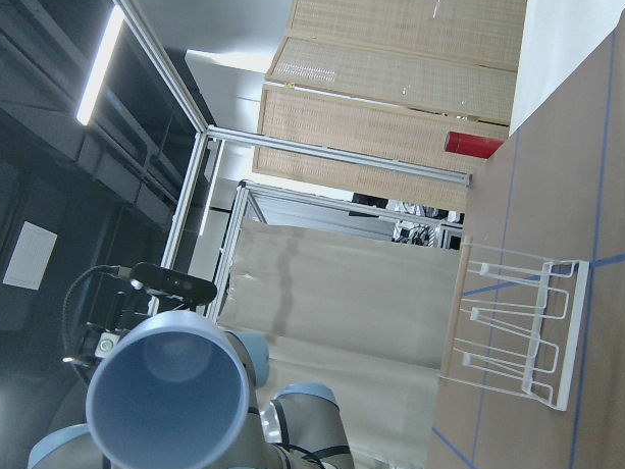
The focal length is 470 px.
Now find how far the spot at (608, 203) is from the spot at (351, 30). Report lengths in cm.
approximately 177.2 cm

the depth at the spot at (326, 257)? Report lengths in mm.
approximately 2120 mm

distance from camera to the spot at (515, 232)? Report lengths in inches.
approximately 41.9 in

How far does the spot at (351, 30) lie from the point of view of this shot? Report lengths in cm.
approximately 220.1 cm

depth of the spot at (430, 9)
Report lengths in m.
approximately 2.213 m

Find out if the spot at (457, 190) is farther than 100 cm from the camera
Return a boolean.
true

